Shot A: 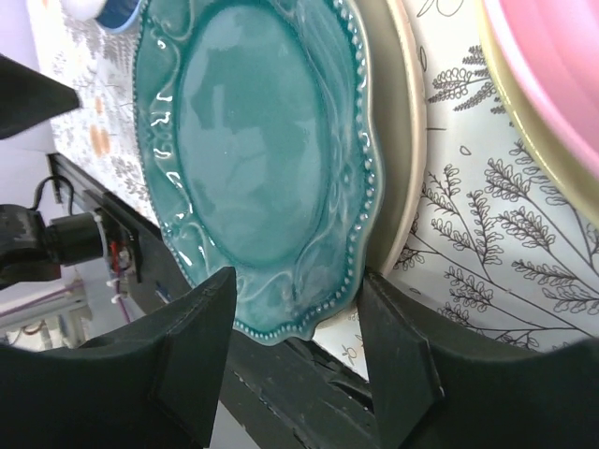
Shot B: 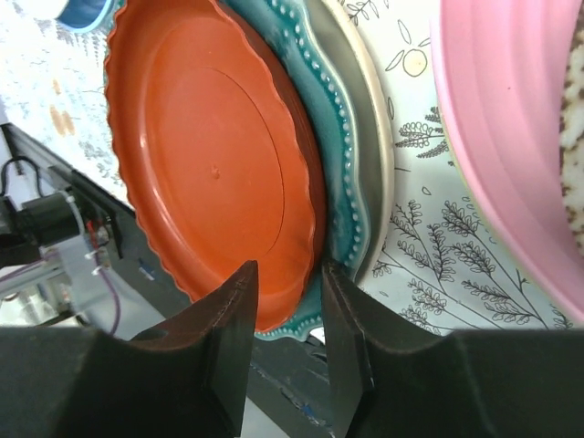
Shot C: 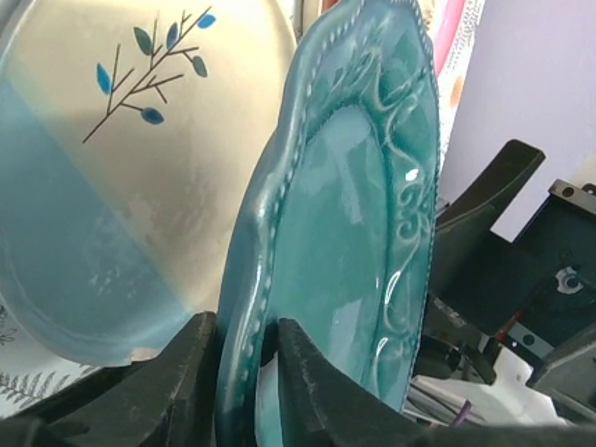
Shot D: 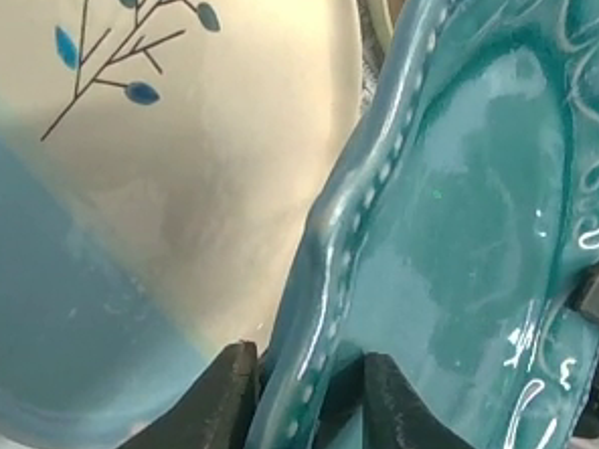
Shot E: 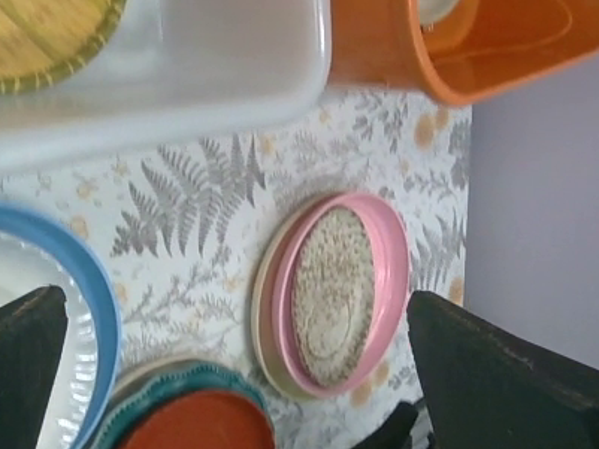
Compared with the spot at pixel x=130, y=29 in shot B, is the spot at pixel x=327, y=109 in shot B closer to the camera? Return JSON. {"result": true}
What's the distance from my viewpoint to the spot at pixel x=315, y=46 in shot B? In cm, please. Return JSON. {"result_cm": 11.5}
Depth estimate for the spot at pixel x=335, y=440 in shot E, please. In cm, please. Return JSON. {"result_cm": 64.9}
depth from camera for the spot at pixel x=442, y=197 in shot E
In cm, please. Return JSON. {"result_cm": 74.1}
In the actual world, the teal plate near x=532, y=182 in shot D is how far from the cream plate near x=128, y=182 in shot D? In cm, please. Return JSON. {"result_cm": 12.4}
